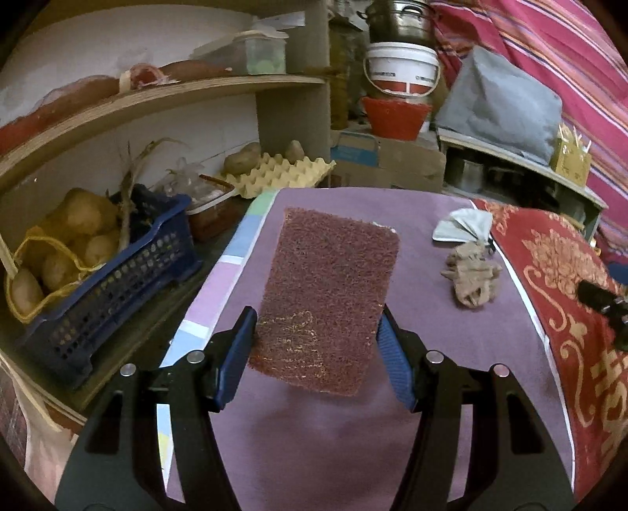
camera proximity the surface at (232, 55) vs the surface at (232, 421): The surface at (232, 421)
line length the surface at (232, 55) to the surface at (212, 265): 44.5 cm
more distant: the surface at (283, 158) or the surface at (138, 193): The surface at (283, 158)
